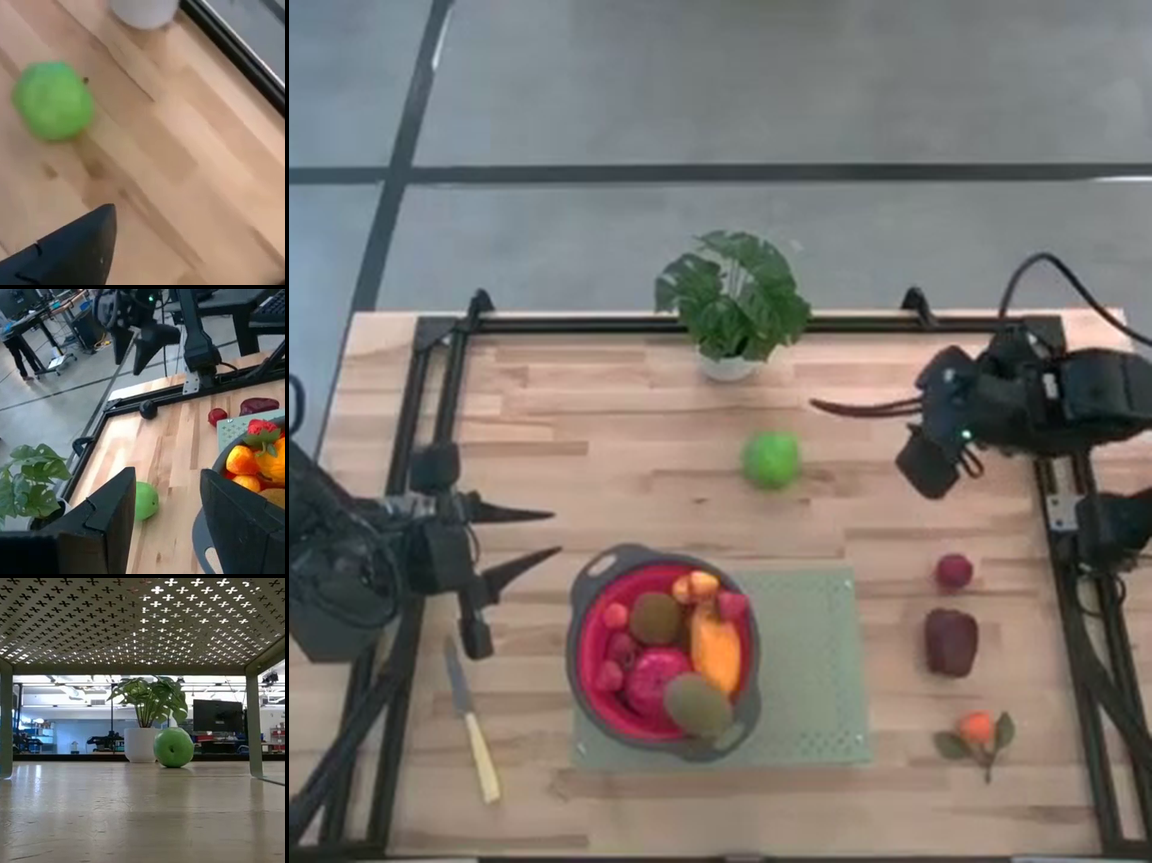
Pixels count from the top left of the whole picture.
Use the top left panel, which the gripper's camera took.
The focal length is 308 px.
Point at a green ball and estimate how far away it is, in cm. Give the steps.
Location: (52, 98)
Edge pixels: (30, 66), (75, 134)
Apparent size = √((75 - 30)² + (134 - 66)²) = 82 px
True size ≈ 7.6 cm
Distance = focal length × true size / apparent size = 308 × 7.6 / 82 = 28.5 cm
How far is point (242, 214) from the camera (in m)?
0.370
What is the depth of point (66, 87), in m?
0.289
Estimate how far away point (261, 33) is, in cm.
157.9
